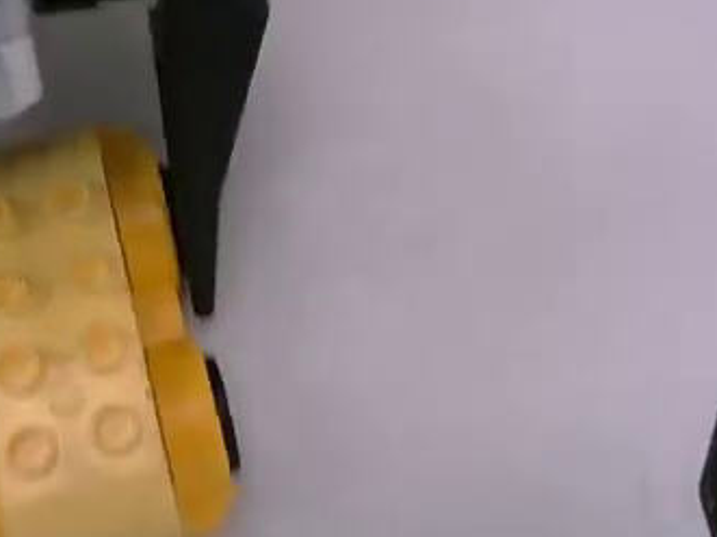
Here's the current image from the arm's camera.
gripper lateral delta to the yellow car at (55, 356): 1.9 in left.
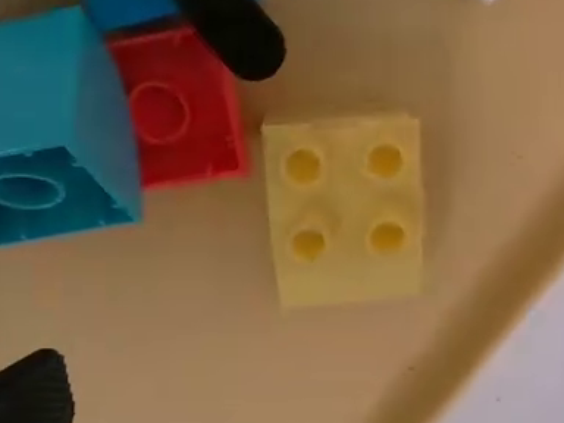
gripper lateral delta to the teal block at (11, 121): 2.1 in left.
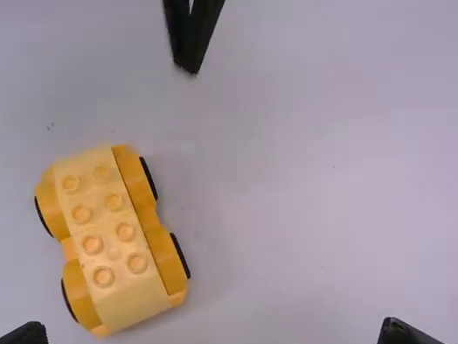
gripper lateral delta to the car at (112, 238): 1.8 in left.
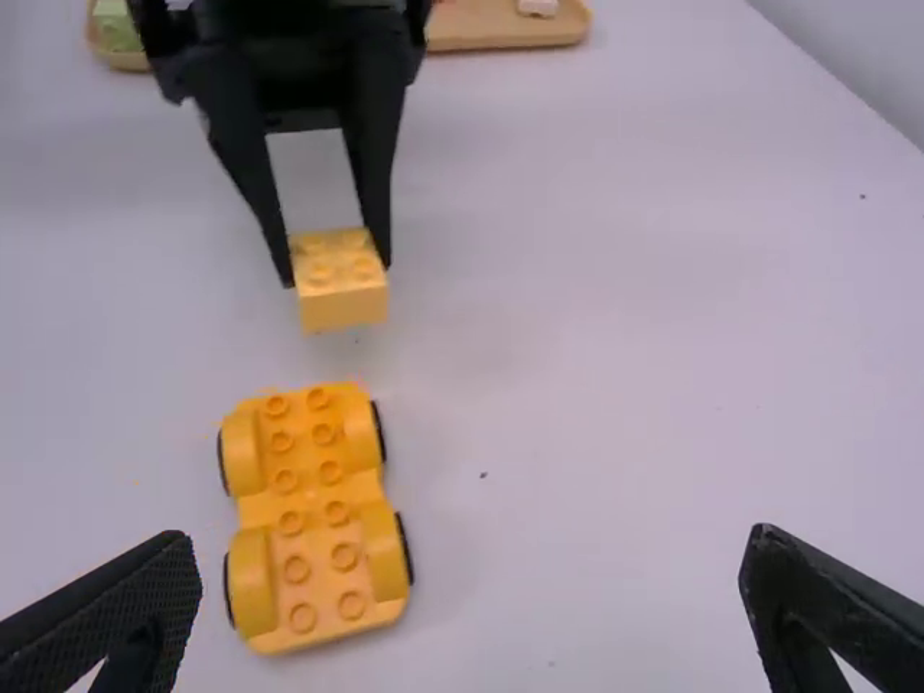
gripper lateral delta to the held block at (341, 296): 1.7 in left.
